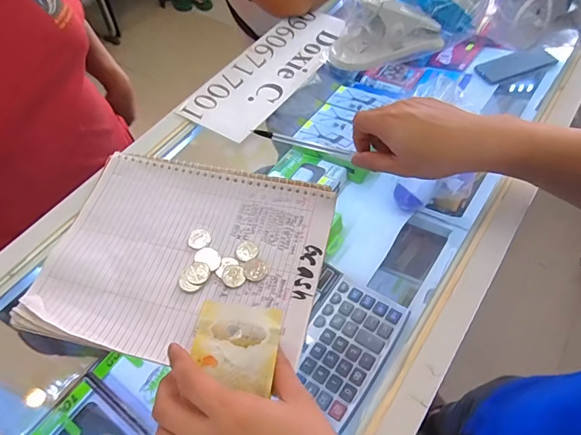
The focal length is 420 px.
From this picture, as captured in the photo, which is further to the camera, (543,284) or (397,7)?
(543,284)

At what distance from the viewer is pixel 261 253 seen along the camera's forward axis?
40.0 cm

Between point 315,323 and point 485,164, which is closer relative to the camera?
point 485,164

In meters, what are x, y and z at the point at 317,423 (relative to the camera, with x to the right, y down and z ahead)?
(0.018, 0.137, 0.280)

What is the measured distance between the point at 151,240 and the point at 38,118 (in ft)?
1.154

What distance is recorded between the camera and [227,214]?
1.392 feet

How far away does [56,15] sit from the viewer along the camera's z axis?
0.629 m

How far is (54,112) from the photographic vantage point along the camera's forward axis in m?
0.628

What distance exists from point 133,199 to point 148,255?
7.0cm

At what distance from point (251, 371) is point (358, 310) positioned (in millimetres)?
305

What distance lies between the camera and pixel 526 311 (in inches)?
60.50

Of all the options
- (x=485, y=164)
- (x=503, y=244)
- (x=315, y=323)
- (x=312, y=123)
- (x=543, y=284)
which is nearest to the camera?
(x=485, y=164)

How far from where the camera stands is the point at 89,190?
45.6 centimetres

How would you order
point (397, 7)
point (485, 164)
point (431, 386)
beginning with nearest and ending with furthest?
point (431, 386) < point (485, 164) < point (397, 7)

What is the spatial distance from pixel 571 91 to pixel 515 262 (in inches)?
43.63

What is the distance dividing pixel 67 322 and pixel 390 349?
0.387 meters

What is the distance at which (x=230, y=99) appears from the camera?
0.533m

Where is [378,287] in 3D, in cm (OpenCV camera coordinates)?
(18.5, 14.8, 88.4)

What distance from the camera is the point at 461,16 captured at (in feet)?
1.743

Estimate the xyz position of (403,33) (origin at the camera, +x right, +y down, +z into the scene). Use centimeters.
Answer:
(14.0, -22.8, 52.2)

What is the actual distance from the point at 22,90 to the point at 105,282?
1.252 ft

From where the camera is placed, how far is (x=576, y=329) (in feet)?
4.896

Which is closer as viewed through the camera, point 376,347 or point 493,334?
point 376,347
